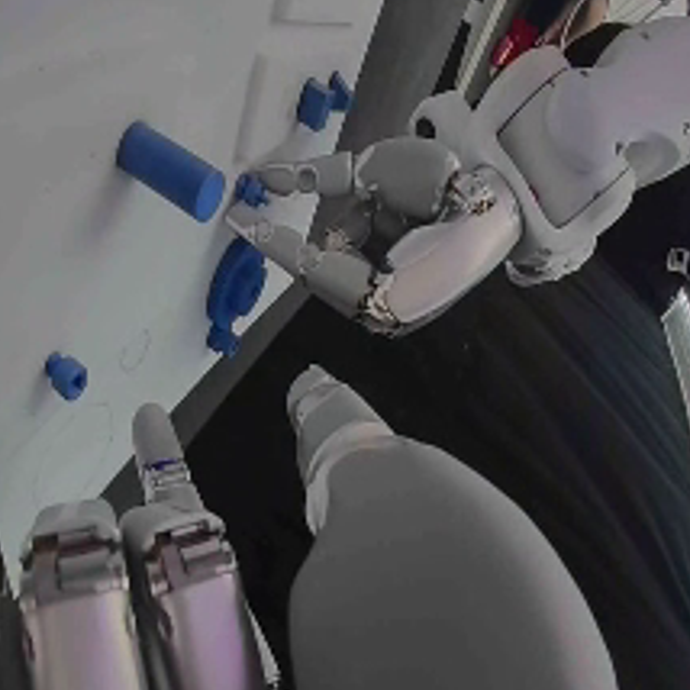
Operator: In three-dimensional space, how far apart are the surface at column 27, row 153 and the surface at column 111, row 88? Use meters.
Robot: 0.035
Operator: Distance between the surface at column 394, row 108 and the surface at column 153, row 382 please
Use meters.
Robot: 0.424
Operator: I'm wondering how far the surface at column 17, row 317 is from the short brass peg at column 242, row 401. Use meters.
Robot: can't see any short brass peg
